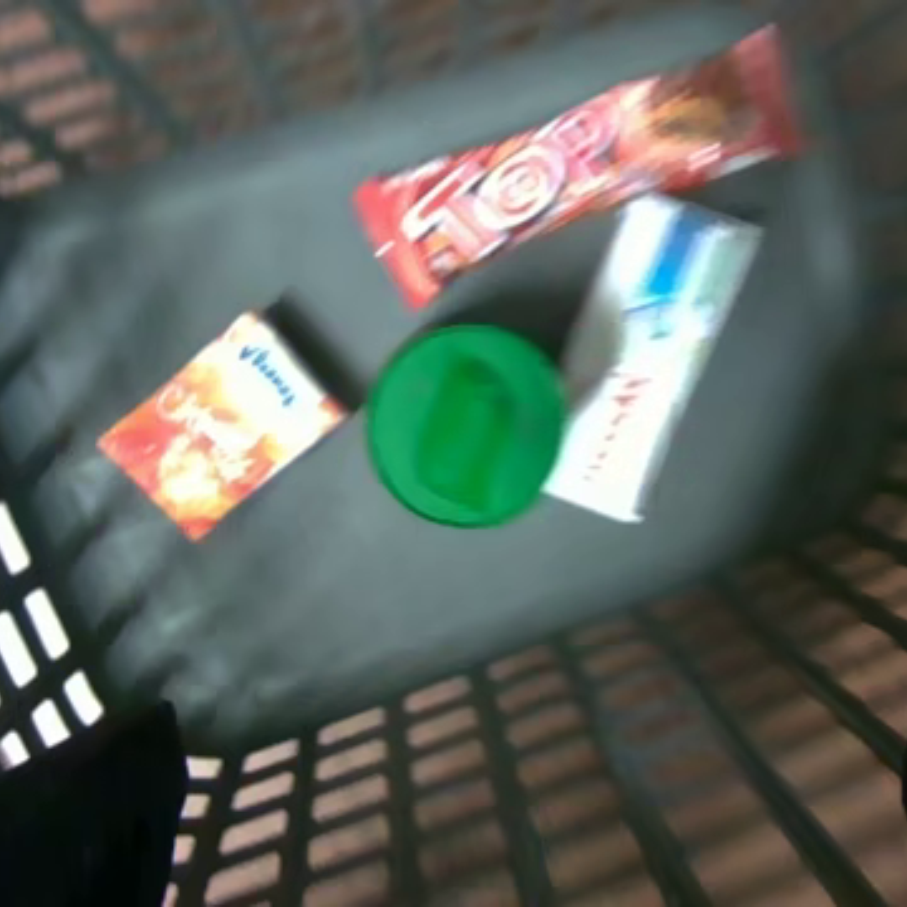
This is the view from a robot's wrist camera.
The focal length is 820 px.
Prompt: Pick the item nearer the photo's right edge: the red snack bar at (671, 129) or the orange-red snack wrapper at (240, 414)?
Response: the red snack bar

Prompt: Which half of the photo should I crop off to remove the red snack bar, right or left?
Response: right

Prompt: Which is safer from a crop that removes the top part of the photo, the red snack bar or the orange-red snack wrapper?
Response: the orange-red snack wrapper

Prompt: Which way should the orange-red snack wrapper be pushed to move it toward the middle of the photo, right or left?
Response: right

